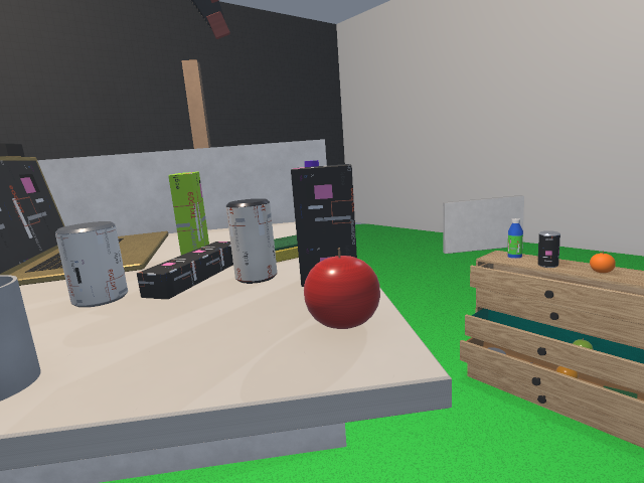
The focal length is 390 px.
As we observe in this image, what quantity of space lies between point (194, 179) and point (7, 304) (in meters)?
0.424

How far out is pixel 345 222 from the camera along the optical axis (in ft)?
1.774

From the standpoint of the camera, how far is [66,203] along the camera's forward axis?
104.5 centimetres

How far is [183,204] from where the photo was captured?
0.706 meters

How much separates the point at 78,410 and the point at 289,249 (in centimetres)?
43.9

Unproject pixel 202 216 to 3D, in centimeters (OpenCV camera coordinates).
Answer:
(-23.3, -4.8, 77.0)

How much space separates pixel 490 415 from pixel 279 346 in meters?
1.292

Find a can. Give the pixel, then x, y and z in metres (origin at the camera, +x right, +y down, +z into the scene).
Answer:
[252,239], at (-0.103, -0.002, 0.579)

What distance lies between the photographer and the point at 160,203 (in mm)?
1071

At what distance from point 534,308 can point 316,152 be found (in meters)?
0.981

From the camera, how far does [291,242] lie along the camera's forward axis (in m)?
0.736

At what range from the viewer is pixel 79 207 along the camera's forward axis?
1.051 meters

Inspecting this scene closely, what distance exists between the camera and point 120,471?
122.6 centimetres

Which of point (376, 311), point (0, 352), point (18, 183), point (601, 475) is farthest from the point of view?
point (601, 475)

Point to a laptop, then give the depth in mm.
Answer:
[39,223], 879 mm

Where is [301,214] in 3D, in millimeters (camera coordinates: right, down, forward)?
(-28, -37, 541)

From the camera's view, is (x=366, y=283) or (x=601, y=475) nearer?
(x=366, y=283)

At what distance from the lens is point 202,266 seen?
0.626 metres

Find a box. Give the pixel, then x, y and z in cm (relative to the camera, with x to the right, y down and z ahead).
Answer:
[184,271], at (-20.4, 4.4, 58.6)

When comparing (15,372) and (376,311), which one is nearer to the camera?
(15,372)
